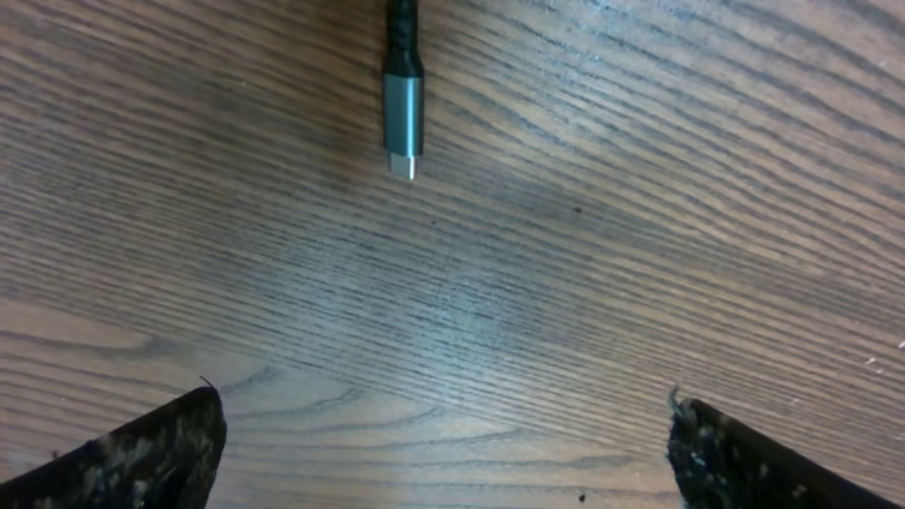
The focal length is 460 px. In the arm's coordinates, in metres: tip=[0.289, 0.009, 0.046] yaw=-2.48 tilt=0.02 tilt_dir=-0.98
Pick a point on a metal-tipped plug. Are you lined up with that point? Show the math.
Metal-tipped plug: at (403, 69)
Spot straight below the gripper: (450, 284)
Offset right in the image ~ -0.012 m
Offset up in the image ~ 0.065 m
Image right, in the arm's axes = (cos(yaw), sin(yaw)) = (cos(-2.48), sin(-2.48)) = (-0.789, -0.614)
Image up, in the arm's axes = (-sin(yaw), cos(yaw)) = (0.614, -0.789)
Move = offset right * image right + offset up * image up = -0.012 * (-0.789, -0.614) + 0.065 * (0.614, -0.789) = (0.049, -0.044) m
New position = tip + move = (0.289, 0.009) + (0.049, -0.044) = (0.338, -0.035) m
Distance to move = sqrt(0.049**2 + (-0.044)**2) = 0.066 m
Lined up (within 0.02 m)? 0.066 >= 0.02, so no
